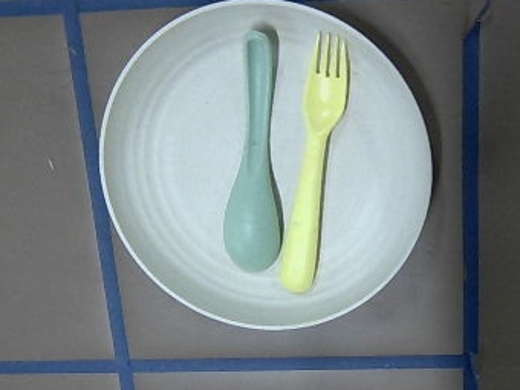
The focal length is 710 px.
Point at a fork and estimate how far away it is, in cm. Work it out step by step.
Position in the image: (326, 87)
Endpoints: (293, 290), (335, 37)
Span in the image = √((335 − 293)² + (290 − 37)²) = 256 px
True span ≈ 15.9 cm
Distance = focal length × true span ÷ span in the image = 710 × 15.9 ÷ 256 = 44.1 cm
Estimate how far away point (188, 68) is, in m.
0.431
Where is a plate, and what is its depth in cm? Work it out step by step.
Position in the image: (173, 126)
Endpoints: (100, 163), (430, 163)
Span in the image = 430 − 100 = 330 px
True span ≈ 20.1 cm
Distance = focal length × true span ÷ span in the image = 710 × 20.1 ÷ 330 = 43.2 cm
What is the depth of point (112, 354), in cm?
49.5
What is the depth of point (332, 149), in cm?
44.3
